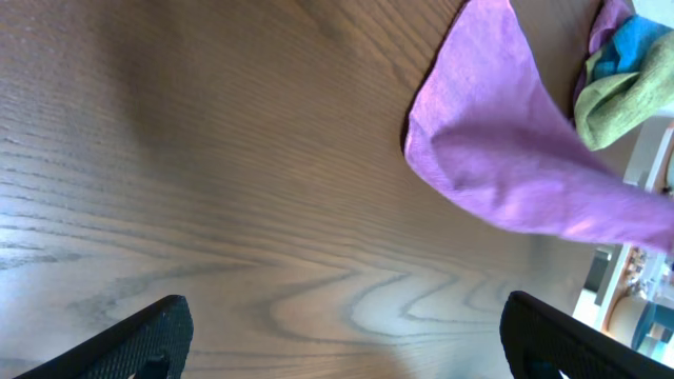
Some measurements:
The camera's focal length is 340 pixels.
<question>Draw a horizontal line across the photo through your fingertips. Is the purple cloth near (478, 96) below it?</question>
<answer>no</answer>
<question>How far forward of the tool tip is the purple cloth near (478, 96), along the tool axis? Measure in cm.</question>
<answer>31.0 cm</answer>
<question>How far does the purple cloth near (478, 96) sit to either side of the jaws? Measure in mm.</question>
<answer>right: 152 mm</answer>
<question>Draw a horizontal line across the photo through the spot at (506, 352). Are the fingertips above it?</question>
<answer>yes</answer>
